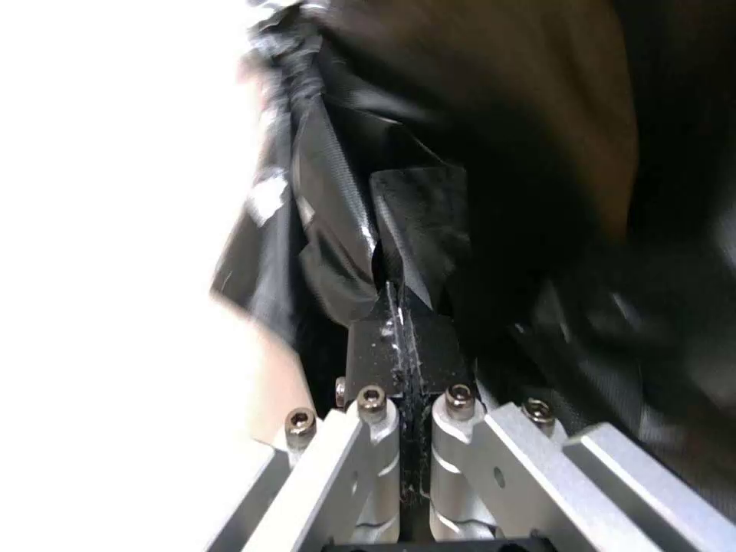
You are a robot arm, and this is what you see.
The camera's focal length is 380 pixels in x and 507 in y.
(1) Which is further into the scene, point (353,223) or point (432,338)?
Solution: point (353,223)
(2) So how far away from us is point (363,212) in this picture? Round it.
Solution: 5 in
